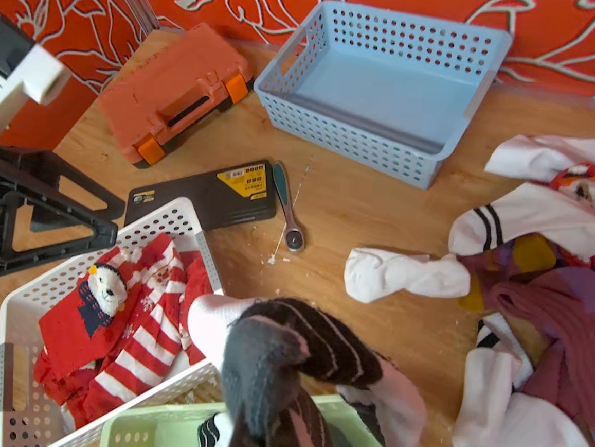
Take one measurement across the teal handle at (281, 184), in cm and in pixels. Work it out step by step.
Actual span: about 6.7 cm
Opposite edges: (277, 162), (285, 204)
Span in the image = sqrt((285 - 277)^2 + (204 - 162)^2) = 43 px
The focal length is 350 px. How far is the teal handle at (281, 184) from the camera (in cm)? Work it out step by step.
Distance = focal length * actual span / span in the image = 350 * 6.7 / 43 = 54.5 cm
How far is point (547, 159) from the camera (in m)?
0.399
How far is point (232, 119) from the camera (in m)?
0.638
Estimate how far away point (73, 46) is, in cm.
76.2
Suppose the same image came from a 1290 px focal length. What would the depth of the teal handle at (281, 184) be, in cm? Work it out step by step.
Distance = focal length * actual span / span in the image = 1290 * 6.7 / 43 = 201.0 cm
